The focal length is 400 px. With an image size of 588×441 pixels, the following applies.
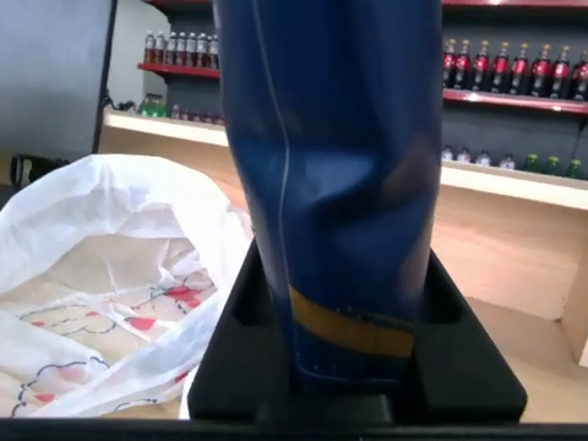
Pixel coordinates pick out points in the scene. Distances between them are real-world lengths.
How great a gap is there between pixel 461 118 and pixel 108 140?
1.482m

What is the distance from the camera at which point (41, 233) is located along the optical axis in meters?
0.440

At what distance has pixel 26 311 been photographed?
39.2 centimetres

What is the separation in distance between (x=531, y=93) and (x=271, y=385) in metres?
1.780

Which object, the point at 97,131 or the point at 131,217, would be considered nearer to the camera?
the point at 131,217

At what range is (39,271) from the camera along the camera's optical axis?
434 mm

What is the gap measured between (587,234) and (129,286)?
0.528m

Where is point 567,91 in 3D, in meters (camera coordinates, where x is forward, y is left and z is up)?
(1.454, -1.020, 0.482)

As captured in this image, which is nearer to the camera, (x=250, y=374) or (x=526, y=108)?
(x=250, y=374)

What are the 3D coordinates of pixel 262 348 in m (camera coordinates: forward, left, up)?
(0.075, 0.006, -0.024)

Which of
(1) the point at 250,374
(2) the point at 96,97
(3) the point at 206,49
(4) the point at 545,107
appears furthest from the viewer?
(3) the point at 206,49

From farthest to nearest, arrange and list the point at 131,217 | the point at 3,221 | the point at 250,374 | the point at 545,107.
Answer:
the point at 545,107
the point at 131,217
the point at 3,221
the point at 250,374

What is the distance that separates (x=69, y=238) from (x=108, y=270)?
0.187 feet

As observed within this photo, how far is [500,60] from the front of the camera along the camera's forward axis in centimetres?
152.0

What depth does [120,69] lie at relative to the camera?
84.59 inches

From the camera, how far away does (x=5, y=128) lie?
0.658 meters

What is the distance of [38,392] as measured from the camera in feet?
0.947

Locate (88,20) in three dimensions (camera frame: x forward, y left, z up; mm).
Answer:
(626, 318, 311)

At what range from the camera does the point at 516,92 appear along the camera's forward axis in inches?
59.79

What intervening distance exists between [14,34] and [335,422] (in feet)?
2.691

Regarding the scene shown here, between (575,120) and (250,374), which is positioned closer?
(250,374)

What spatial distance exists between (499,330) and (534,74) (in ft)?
4.617

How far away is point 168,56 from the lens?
210.9 cm
